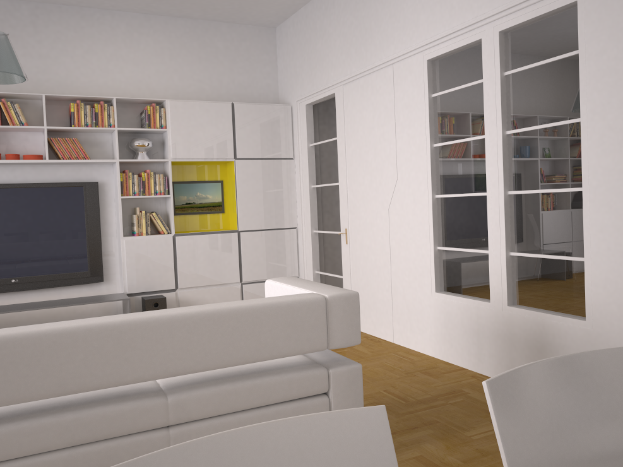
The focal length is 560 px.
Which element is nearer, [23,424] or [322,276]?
[23,424]

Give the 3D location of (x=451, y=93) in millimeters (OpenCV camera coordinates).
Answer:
(1061, -1059, 4222)

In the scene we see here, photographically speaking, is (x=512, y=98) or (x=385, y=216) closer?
(x=512, y=98)

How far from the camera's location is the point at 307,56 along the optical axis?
6223 mm

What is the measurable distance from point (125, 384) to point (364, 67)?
3.86m

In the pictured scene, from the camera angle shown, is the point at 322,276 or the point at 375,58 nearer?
the point at 375,58

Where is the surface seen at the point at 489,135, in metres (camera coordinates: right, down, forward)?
(1.22, -0.68, 3.84)

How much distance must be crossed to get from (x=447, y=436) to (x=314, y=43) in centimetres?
444

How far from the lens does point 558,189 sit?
3412mm

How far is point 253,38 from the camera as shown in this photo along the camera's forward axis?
6.83 m

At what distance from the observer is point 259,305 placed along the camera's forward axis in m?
2.47

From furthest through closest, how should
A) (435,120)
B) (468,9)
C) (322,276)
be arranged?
(322,276), (435,120), (468,9)

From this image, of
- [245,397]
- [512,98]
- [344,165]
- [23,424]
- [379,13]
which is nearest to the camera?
[23,424]

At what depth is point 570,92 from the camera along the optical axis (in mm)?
3302

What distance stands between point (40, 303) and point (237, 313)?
12.5 ft

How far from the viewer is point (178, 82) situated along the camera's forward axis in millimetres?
6446

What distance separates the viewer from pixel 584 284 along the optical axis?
3305mm

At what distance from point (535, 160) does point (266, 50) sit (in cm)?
430

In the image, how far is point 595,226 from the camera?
316 centimetres

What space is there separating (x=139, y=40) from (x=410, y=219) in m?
3.76

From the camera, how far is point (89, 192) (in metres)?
5.90

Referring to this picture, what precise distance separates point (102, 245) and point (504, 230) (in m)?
4.22

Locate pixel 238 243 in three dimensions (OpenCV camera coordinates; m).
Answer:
(-0.84, 0.11, 6.44)
